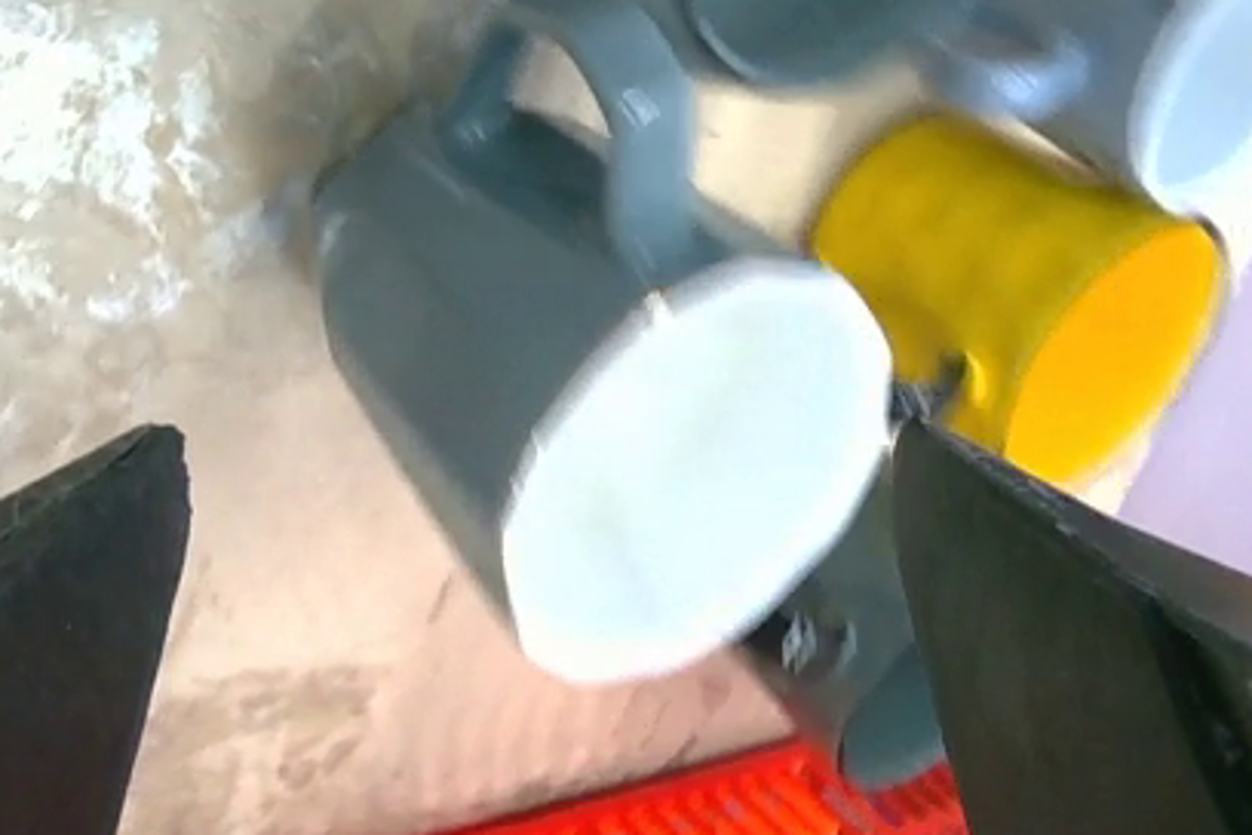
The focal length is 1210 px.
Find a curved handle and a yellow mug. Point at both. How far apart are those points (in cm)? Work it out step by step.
Curved handle: at (624, 56), depth ≈ 17.7 cm
Yellow mug: at (998, 262), depth ≈ 31.2 cm
Difference in the image plane ≈ 10.9 cm
Depth difference = 31.2 − 17.7 = 13.5 cm
Distance = √(difference in the image plane² + depth difference²) = √(10.9² + 13.5²) = 17.4 cm
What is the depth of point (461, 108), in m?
0.228
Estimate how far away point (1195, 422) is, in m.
0.563
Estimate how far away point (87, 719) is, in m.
0.116
